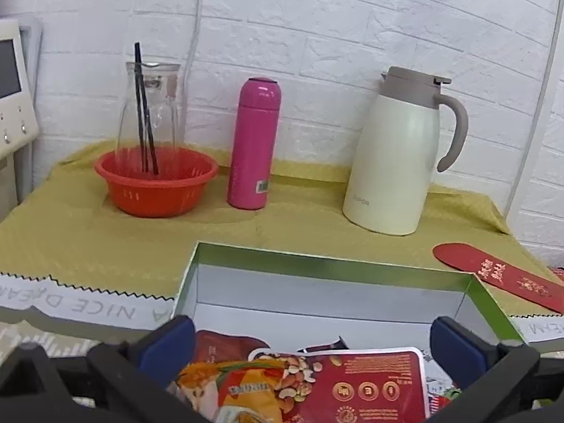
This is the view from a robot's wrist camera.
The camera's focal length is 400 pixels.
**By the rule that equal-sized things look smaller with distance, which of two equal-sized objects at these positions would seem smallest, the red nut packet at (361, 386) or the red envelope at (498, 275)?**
The red envelope

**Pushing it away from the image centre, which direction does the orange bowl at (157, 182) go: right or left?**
Left

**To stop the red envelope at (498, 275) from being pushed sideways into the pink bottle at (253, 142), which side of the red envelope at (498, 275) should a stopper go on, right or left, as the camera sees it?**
Left

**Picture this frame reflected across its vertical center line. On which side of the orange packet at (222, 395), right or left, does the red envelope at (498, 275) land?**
Left

